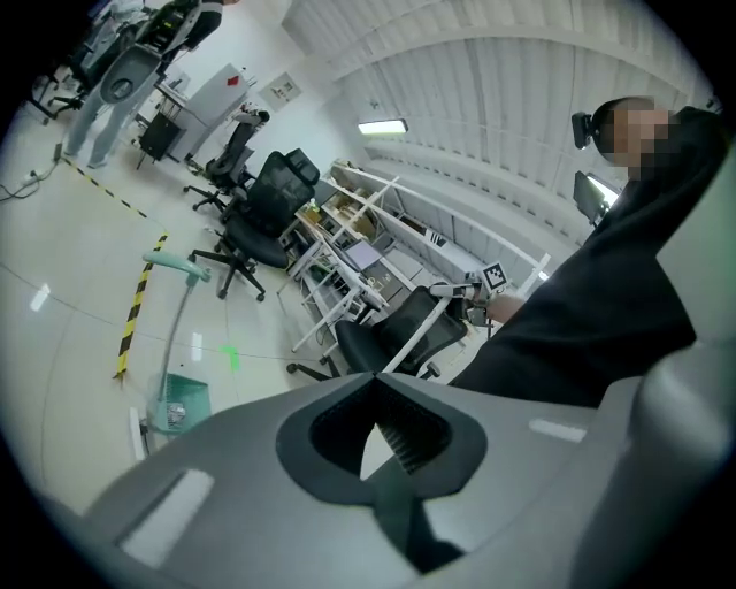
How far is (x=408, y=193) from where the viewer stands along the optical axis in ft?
6.870

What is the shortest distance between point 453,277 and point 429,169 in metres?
2.373

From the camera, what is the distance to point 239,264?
118.4 cm

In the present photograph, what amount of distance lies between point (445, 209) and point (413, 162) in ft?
7.038

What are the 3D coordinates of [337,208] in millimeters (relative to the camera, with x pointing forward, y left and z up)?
(2610, 534, 1348)

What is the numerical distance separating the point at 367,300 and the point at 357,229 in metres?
1.577

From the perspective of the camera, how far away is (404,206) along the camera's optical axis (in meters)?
2.544

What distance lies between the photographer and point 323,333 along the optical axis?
5.930 feet

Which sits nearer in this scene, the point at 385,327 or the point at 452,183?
the point at 385,327

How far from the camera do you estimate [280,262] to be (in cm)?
115.3

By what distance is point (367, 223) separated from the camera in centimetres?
236.1

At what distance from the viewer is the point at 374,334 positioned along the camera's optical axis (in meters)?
1.364

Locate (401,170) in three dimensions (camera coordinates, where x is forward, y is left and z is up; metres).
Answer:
(3.099, -0.638, 2.491)

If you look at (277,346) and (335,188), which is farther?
(335,188)

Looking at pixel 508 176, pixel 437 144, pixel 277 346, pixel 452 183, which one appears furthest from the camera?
pixel 452 183

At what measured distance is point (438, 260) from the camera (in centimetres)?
180.7

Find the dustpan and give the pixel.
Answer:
(184, 398)

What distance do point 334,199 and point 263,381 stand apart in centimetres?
275.9
